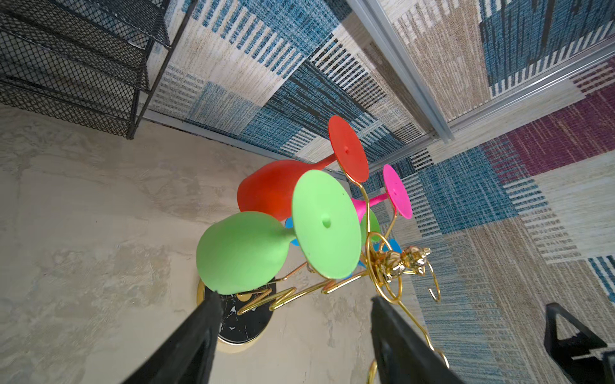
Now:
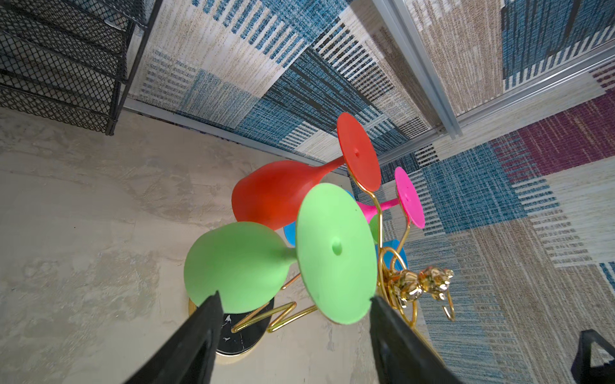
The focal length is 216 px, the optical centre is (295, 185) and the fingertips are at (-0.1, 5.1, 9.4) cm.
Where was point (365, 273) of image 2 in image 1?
[350, 244]
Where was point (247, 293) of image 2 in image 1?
[252, 269]
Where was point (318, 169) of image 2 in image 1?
[313, 166]
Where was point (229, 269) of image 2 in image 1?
[236, 250]
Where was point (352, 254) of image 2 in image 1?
[339, 228]
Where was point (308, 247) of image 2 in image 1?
[301, 221]
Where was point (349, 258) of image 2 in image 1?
[337, 230]
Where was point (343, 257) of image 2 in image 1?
[332, 229]
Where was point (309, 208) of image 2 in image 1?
[302, 190]
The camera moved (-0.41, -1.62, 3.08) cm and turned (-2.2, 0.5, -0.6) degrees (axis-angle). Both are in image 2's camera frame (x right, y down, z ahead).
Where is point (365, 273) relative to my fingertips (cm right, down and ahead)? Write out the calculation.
In image 1: (350, 244)
Lens distortion: small
Corrected for the turn = (350, 244) rotated by (2.2, -0.5, 0.6) degrees = (347, 236)
Parallax in y = 236 − 273 = -37 px
Pixels from centre = 236 − 185 = 51 px
Depth = (focal length × move down − pixels from centre × move ahead) ÷ parallax = (216 × (-1.62) − 51 × 3.08) ÷ (-37) = (-349.92 − 157.08) ÷ (-37) = -507 ÷ (-37) = 13.7 cm
Right of the camera ≈ 4.5 cm
Down from the camera ≈ 5.3 cm
From the fingertips = (right, down, depth) − fingertips = (4.5, 5.3, 13.7) − (-0.1, 5.1, 9.4) = (4.6, 0.2, 4.3) cm
If I closed now, would that point be between the fingertips? no
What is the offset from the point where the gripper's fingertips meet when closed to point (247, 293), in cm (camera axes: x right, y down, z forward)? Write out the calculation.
In image 1: (252, 269)
Lens distortion: small
Corrected for the turn = (252, 269) rotated by (2.2, -0.5, 0.6) degrees = (250, 259)
Parallax in y = 259 − 293 = -34 px
Pixels from centre = 259 − 185 = 74 px
Depth = (focal length × move down − pixels from centre × move ahead) ÷ parallax = (216 × (-1.62) − 74 × 3.08) ÷ (-34) = (-349.92 − 227.92) ÷ (-34) = -577.84 ÷ (-34) = 17.0 cm
Right of the camera ≈ -3.8 cm
Down from the camera ≈ 8.0 cm
From the fingertips = (right, down, depth) − fingertips = (-3.8, 8.0, 17.0) − (-0.1, 5.1, 9.4) = (-3.7, 2.9, 7.6) cm
If I closed now, would that point be between the fingertips? no
